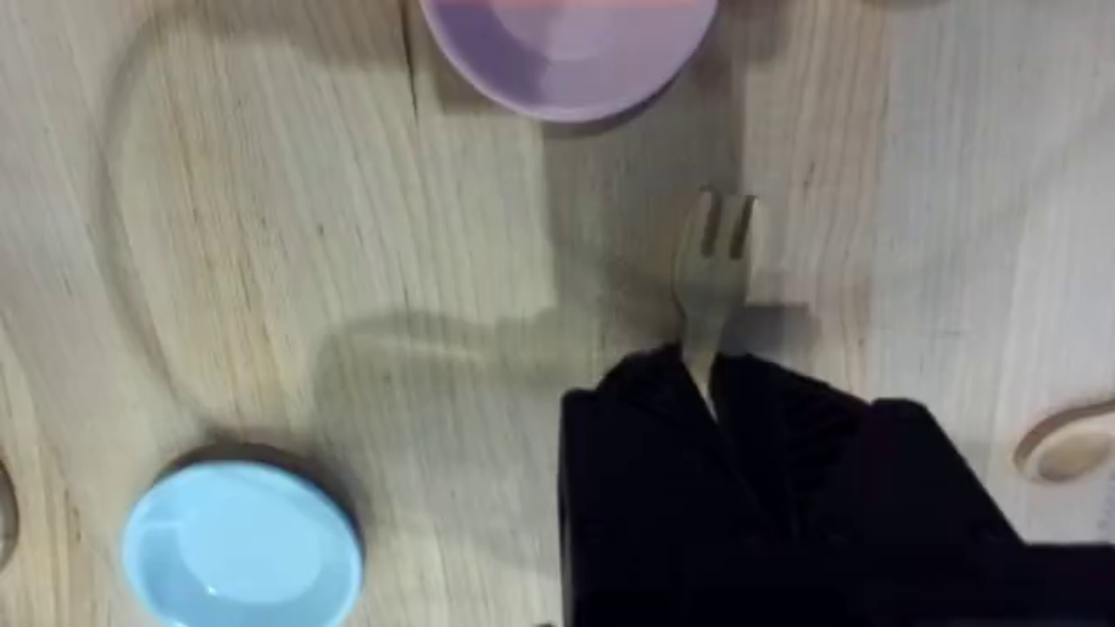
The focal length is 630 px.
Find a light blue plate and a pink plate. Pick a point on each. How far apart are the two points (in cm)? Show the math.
Light blue plate: pixel (241, 544), depth: about 22.2 cm
Pink plate: pixel (568, 53), depth: about 17.4 cm
Difference across the image: about 18.9 cm
Depth difference = 22.2 - 17.4 = 4.8 cm
Distance = sqrt(difference across the image^2 + depth difference^2) = sqrt(18.9^2 + 4.8^2) = 19.5 cm
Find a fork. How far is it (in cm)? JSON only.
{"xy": [715, 279], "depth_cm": 19.9}
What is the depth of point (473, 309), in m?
0.201
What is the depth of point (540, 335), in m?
0.205
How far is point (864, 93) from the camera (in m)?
0.184
